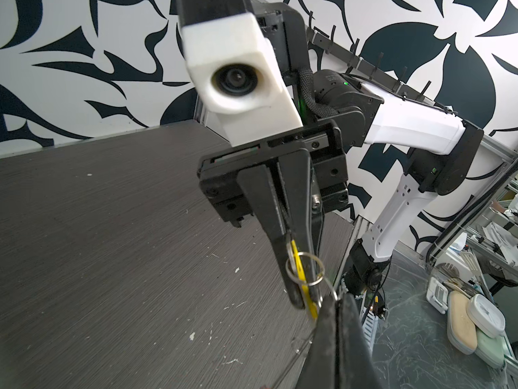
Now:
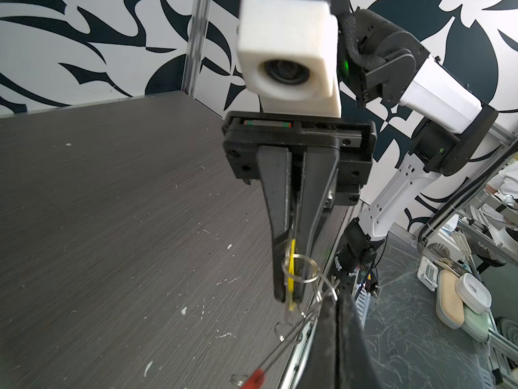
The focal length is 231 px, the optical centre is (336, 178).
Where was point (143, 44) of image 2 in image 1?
[160, 79]
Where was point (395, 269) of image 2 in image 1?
[403, 290]
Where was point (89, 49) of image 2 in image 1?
[112, 87]
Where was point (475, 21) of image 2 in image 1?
[469, 47]
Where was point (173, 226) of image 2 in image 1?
[184, 250]
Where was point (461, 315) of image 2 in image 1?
[474, 339]
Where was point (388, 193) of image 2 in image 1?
[388, 214]
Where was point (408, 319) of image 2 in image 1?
[418, 344]
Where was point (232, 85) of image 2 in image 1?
hidden
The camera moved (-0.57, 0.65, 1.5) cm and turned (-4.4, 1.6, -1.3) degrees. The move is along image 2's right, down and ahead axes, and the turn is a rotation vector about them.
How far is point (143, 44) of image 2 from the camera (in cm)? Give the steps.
Same point in image 1: (160, 79)
Lens distortion: small, but non-square pixels can throw off triangulation
Depth by eye: about 66.0 cm
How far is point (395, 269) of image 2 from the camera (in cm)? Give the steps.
Same point in image 1: (403, 290)
Lens distortion: small, but non-square pixels can throw off triangulation
Depth by eye: about 69.7 cm
